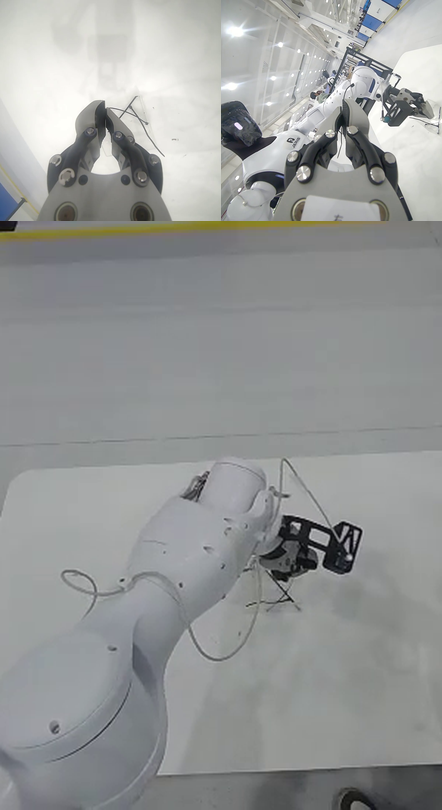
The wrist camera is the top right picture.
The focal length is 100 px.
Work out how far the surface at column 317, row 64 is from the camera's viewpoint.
Maybe 6.343 meters.

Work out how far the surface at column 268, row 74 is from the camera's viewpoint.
Maybe 4.123 meters.

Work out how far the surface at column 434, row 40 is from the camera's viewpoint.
Maybe 1.177 meters.

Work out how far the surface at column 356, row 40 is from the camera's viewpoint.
Maybe 5.204 meters.

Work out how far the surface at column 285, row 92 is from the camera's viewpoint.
Maybe 5.699 meters.

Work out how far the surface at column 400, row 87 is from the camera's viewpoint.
Maybe 0.588 meters.

